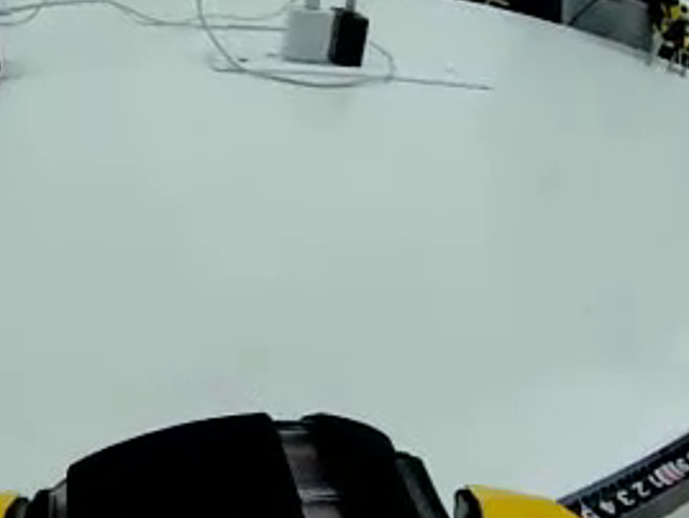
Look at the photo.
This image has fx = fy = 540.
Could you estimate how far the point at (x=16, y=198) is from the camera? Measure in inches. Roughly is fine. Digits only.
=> 10
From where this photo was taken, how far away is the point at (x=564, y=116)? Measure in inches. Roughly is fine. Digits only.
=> 22
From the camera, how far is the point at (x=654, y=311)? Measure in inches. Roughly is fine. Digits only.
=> 11
